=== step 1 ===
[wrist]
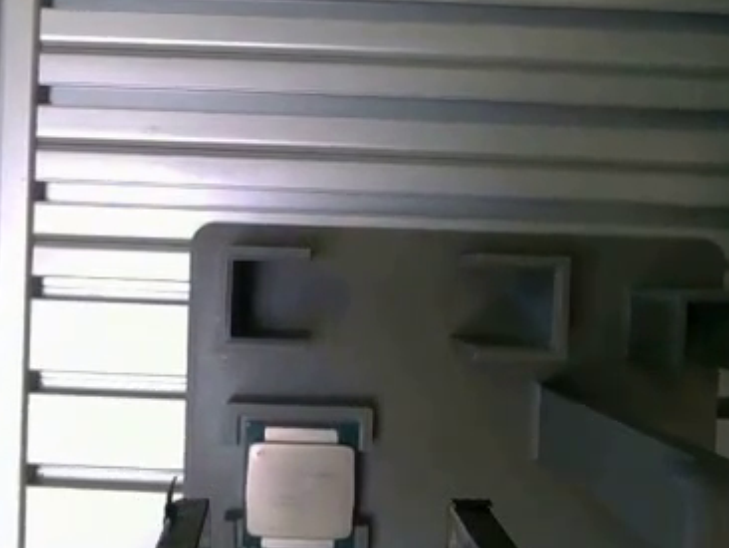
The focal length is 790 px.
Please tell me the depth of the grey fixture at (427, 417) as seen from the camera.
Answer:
326 millimeters.
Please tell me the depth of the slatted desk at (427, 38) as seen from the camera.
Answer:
329 millimeters.
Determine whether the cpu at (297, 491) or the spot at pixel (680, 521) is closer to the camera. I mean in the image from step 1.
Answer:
The spot at pixel (680, 521).
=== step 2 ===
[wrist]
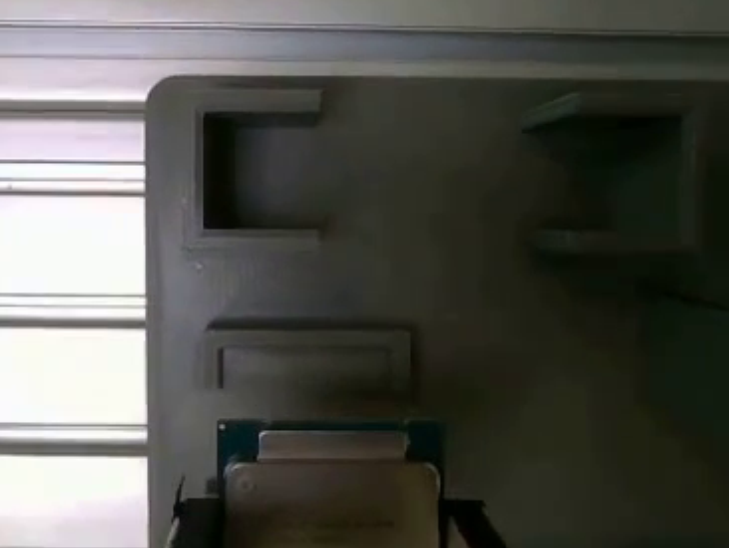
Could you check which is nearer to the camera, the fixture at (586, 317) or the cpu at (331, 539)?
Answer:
The cpu.
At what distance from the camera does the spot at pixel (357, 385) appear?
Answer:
221 millimeters.
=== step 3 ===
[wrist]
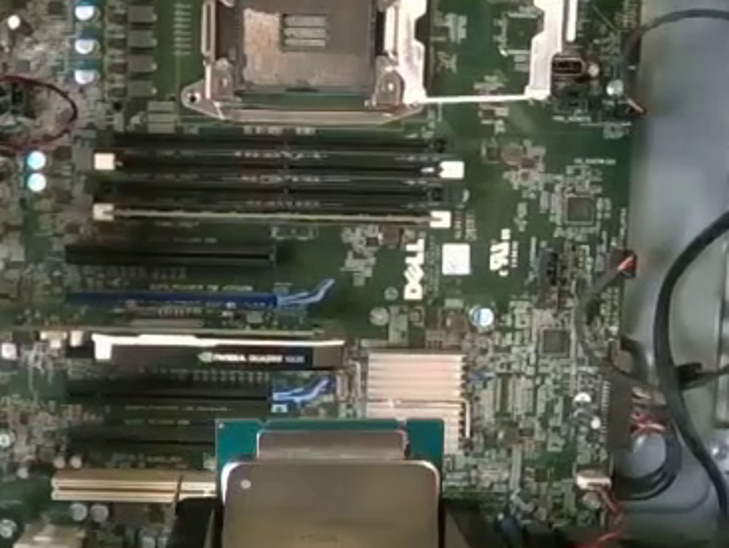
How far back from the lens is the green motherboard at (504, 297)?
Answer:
359 millimeters.
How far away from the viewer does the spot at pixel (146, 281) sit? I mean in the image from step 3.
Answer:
337 millimeters.
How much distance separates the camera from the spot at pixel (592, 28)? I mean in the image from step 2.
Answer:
240 millimeters.
